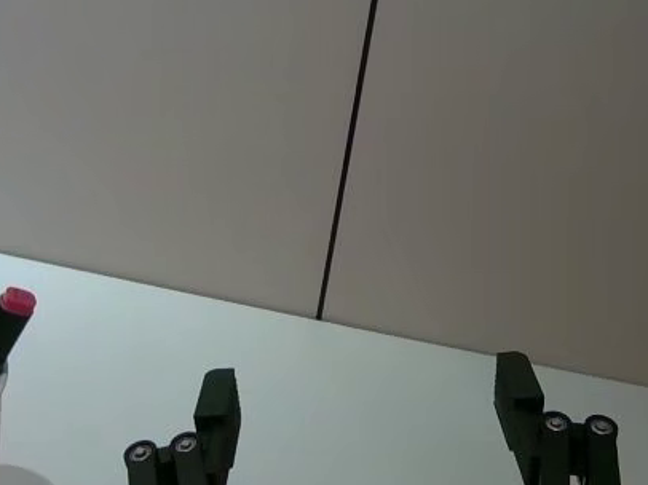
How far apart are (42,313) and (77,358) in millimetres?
56

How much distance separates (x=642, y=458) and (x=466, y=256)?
192mm

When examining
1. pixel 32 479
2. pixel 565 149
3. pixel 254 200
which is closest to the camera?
pixel 32 479

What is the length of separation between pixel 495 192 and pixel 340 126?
0.12 metres

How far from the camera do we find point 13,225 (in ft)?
1.74

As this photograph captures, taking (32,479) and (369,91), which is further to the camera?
(369,91)

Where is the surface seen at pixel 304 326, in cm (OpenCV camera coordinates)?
(-1.5, 6.7, 51.5)

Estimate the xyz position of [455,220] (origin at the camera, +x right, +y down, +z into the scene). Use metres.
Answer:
(0.098, -0.016, 0.463)

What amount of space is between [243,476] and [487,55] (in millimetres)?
306

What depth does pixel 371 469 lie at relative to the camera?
41.6 cm

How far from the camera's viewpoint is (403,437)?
44.0cm

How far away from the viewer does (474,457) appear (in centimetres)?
43.6

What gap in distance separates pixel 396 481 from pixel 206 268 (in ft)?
0.73

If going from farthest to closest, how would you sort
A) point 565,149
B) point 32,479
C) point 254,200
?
point 254,200 > point 565,149 > point 32,479

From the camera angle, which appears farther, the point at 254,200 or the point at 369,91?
the point at 254,200

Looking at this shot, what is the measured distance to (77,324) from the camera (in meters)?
0.48

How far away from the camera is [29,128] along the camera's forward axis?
0.48m

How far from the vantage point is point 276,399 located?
17.73 inches

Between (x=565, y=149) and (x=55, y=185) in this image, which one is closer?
(x=565, y=149)

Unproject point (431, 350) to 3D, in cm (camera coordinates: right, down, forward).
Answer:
(8.8, 8.7, 51.3)

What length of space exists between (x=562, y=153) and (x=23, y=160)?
0.41m

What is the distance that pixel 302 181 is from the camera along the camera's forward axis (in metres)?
0.47

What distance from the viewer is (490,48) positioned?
0.39 metres
